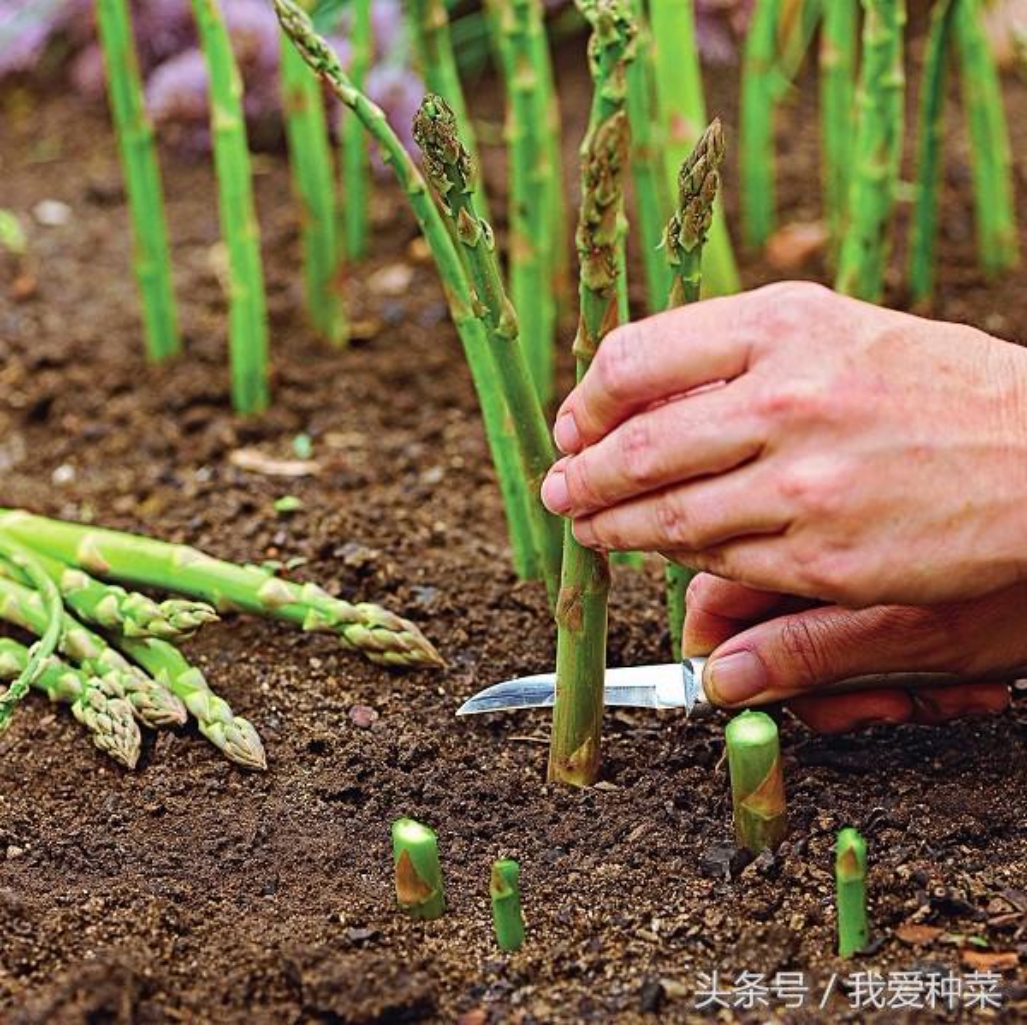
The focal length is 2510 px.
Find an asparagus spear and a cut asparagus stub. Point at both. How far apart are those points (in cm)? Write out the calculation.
Asparagus spear: pixel (683, 293), depth: about 81.6 cm
Cut asparagus stub: pixel (757, 781), depth: about 81.6 cm
Gap across the image: about 16.0 cm
Depth gap = 81.6 - 81.6 = 0.0 cm
Total distance = sqrt(gap across the image^2 + depth gap^2) = sqrt(16.0^2 + 0.0^2) = 16.0 cm
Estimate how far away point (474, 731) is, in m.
0.920
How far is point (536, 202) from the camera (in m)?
1.120
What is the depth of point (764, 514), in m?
0.757
